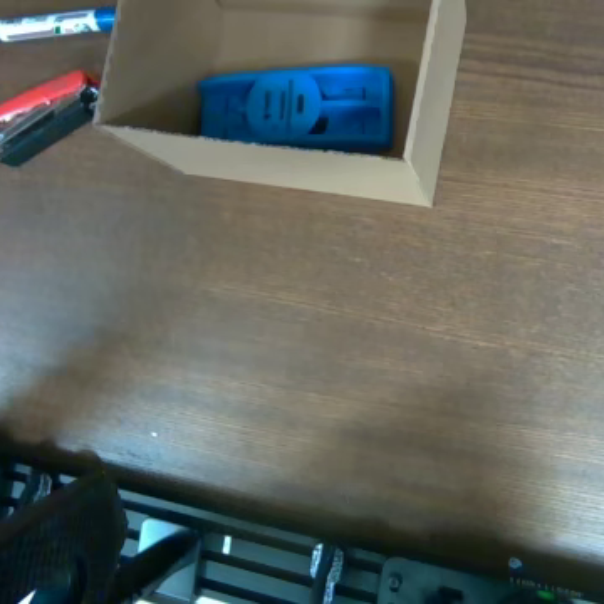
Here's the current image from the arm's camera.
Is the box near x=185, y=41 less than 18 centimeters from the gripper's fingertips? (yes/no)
No
